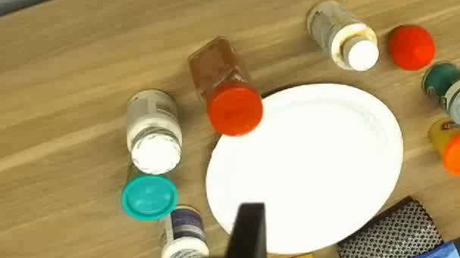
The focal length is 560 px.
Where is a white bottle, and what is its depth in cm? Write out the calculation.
Pixel: (344, 35)
Edge pixels: (326, 52), (359, 20)
Size in the image = √((359 - 326)² + (52 - 20)²) = 46 px
Actual size ≈ 3.8 cm
Distance = focal length × actual size / size in the image = 560 × 3.8 / 46 = 46.3 cm
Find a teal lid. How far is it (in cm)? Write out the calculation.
Pixel: (148, 194)
Edge pixels: (121, 197), (177, 197)
Size in the image = 177 - 121 = 56 px
Actual size ≈ 5.0 cm
Distance = focal length × actual size / size in the image = 560 × 5.0 / 56 = 50.0 cm
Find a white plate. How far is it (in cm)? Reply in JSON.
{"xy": [314, 164], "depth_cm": 61.6}
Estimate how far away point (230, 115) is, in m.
0.438
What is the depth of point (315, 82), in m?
0.566
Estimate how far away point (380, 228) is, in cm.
65.4
